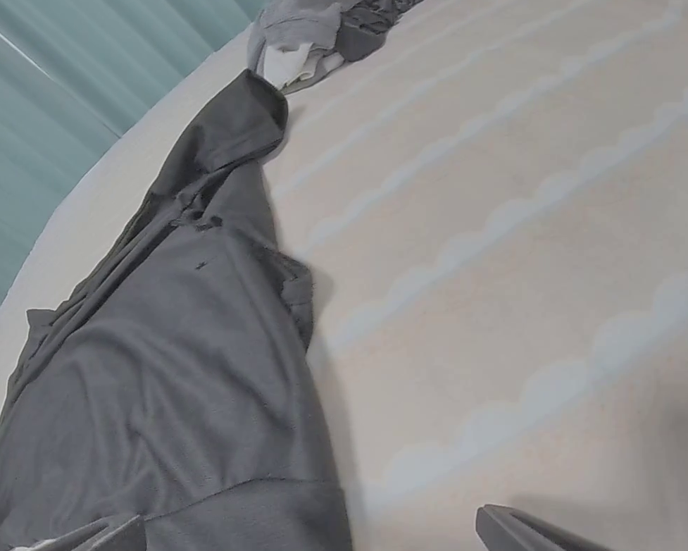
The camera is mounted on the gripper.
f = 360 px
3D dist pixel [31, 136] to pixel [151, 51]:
73.6 centimetres.
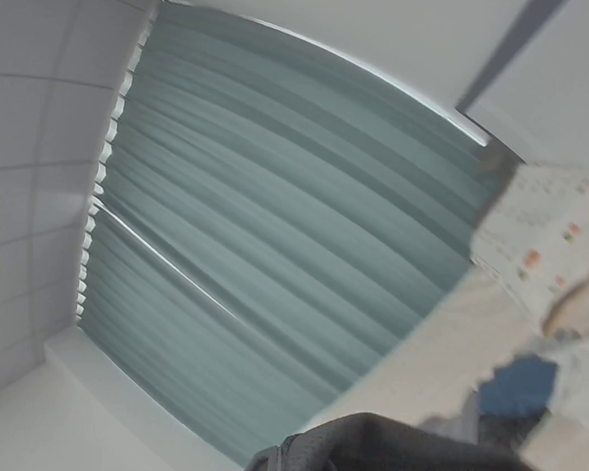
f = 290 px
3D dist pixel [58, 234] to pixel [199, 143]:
153.9 centimetres.
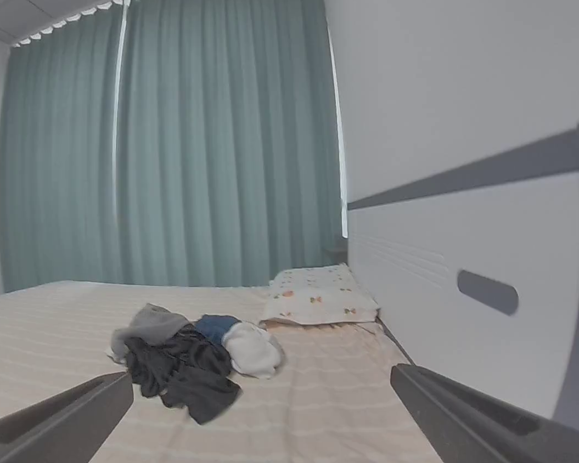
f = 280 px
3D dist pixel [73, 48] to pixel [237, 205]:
225.9 centimetres.
